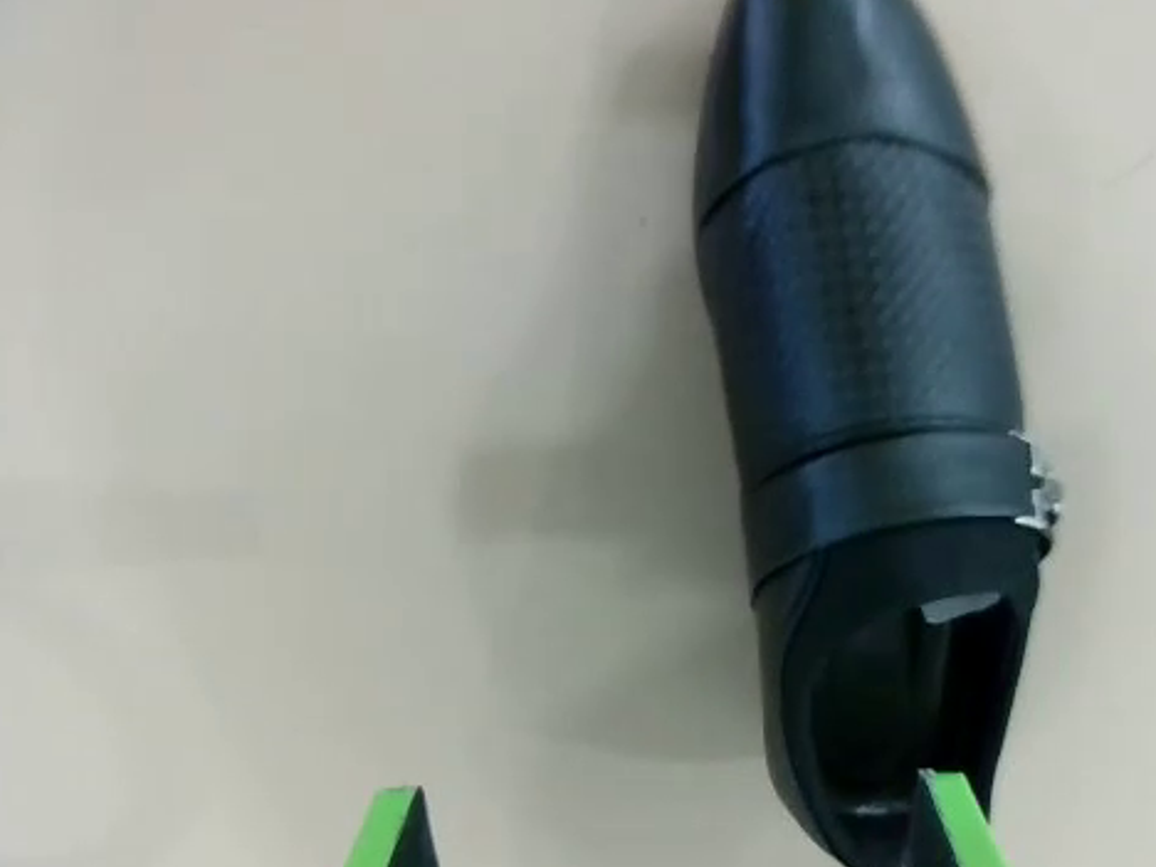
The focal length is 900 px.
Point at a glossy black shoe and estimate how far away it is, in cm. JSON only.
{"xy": [897, 505], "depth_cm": 19.8}
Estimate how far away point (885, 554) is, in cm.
20.0
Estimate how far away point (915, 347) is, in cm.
20.4
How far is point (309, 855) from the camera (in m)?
0.334
